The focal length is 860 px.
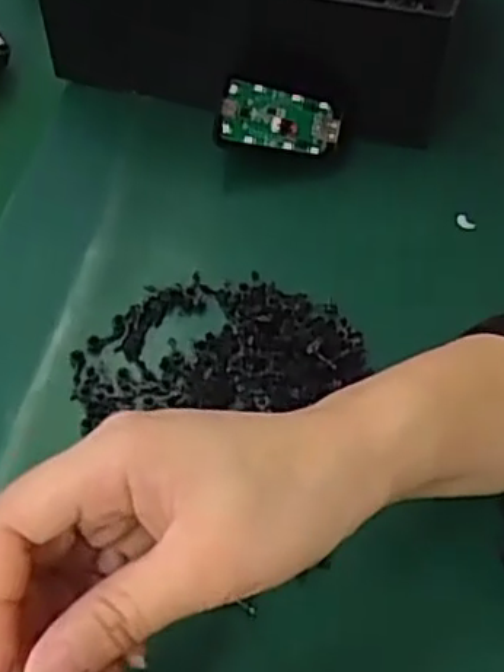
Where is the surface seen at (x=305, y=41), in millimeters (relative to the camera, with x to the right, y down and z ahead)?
(29, -162, 461)

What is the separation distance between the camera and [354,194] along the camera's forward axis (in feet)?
1.509

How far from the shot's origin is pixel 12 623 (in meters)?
0.243

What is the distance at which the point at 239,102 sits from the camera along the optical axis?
0.449 meters

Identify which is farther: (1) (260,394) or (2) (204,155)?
(2) (204,155)

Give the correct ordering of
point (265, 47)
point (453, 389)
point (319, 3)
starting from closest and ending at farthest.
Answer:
1. point (453, 389)
2. point (319, 3)
3. point (265, 47)

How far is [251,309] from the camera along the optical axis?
15.85 inches

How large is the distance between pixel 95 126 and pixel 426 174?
19.1 centimetres

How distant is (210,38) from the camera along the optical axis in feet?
1.564

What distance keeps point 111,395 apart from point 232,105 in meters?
0.169

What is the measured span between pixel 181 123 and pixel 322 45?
3.52 inches

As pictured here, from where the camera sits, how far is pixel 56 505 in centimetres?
24.3

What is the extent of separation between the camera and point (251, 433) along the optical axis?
0.258 meters

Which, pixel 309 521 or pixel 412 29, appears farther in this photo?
pixel 412 29

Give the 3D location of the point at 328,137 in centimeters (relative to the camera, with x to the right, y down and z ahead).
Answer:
(4.2, -10.9, 46.3)

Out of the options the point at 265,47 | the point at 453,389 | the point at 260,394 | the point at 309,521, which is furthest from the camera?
the point at 265,47

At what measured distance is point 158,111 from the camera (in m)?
0.488

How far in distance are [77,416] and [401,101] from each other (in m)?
0.281

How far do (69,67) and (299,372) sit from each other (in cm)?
26.2

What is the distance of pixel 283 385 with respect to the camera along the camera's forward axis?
1.252ft

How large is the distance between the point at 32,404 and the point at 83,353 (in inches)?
1.23

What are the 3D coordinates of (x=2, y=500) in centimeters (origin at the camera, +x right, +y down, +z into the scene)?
(-6.8, 4.5, 24.4)

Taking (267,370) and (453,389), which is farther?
(267,370)
